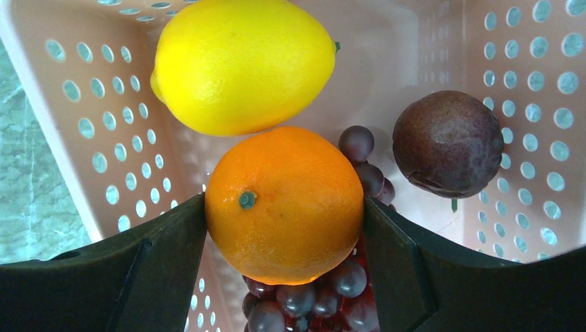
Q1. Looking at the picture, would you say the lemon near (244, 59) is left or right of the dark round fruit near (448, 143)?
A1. Left.

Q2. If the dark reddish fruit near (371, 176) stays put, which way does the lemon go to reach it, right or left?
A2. Right.

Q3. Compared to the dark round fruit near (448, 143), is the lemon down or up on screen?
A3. Up.

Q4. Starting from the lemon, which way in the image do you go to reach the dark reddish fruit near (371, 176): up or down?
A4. Down.

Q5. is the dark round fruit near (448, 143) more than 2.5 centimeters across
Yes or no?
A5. Yes.

